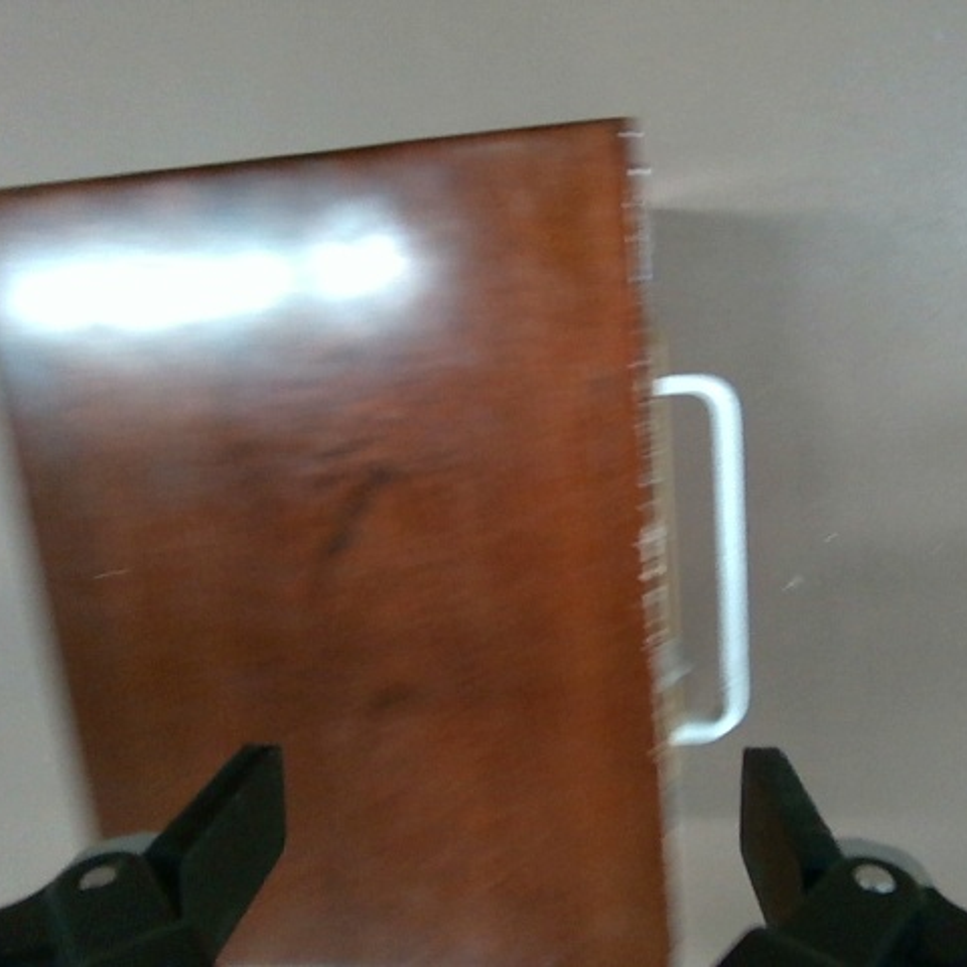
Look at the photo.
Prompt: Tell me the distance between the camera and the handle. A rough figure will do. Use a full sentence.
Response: The handle has a depth from the camera of 19 in.

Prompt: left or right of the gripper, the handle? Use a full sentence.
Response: The handle lies to the gripper's right.

